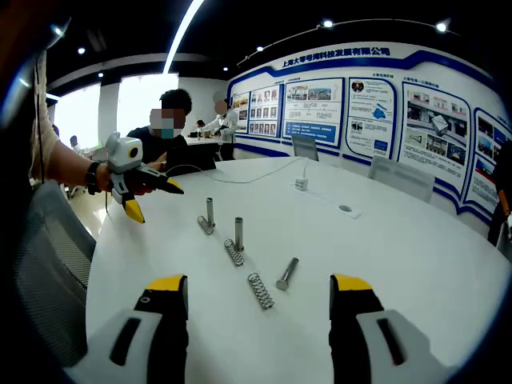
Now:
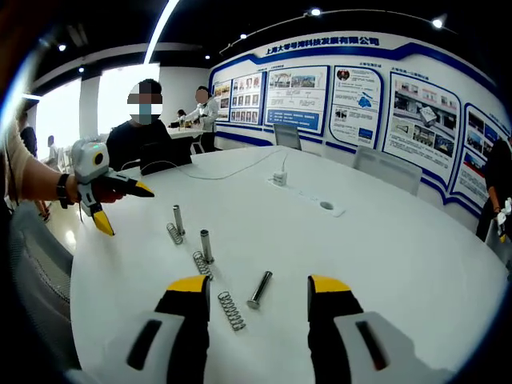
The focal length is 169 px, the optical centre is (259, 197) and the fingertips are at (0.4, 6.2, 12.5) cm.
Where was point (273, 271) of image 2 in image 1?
[299, 258]
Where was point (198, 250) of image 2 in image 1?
[229, 238]
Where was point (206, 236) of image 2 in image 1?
[240, 223]
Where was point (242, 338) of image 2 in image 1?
[270, 315]
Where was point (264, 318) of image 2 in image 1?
[291, 298]
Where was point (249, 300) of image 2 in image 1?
[279, 280]
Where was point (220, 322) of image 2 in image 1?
[249, 300]
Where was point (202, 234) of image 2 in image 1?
[237, 220]
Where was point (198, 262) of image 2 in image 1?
[228, 249]
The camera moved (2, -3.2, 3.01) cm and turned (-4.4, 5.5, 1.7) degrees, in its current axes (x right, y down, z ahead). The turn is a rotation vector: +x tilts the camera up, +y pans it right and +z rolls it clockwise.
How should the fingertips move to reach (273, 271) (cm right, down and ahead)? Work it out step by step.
In image 1: (299, 258)
Lens distortion: small
With the camera's turn undone = (299, 258) rotated by (4.4, -5.5, -1.7) degrees = (283, 242)
Shift in y = 242 - 271 = -29 px
Pixels from centre = 242 - 197 = 45 px
Depth = (focal length * move down - pixels from centre * move ahead) / shift = (169 * (-3.2) - 45 * 3.01) / (-29) = (-540.8 - 135.45) / (-29) = -676.25 / (-29) = 23.3 cm
Right of the camera ≈ 2.1 cm
Down from the camera ≈ 10.9 cm
Offset = (right, down, depth) - fingertips = (2.1, 10.9, 23.3) - (0.4, 6.2, 12.5) = (1.7, 4.7, 10.8) cm
Between the fingers? no
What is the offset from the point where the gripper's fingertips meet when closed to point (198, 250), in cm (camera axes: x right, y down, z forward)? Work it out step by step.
In image 1: (229, 238)
Lens distortion: too large to triangulate
Depth by eye ≈ 25.3 cm
Right of the camera ≈ -10.0 cm
Down from the camera ≈ 8.5 cm
Offset = (right, down, depth) - fingertips = (-10.0, 8.5, 25.3) - (0.4, 6.2, 12.5) = (-10.4, 2.3, 12.8) cm
Between the fingers? no
